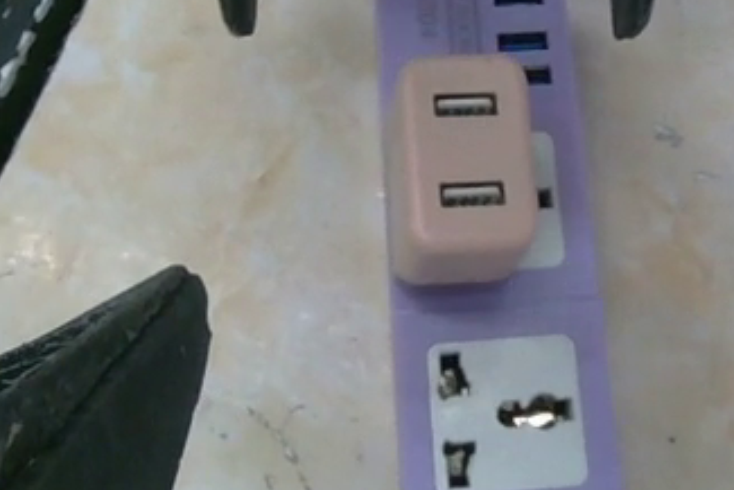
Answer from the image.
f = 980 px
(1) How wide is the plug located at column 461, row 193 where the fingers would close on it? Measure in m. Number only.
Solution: 0.027
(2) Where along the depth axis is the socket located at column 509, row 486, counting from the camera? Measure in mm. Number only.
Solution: 213
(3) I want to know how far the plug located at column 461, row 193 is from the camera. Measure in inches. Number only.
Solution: 7.3
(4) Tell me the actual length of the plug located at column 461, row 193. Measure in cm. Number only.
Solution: 4.4
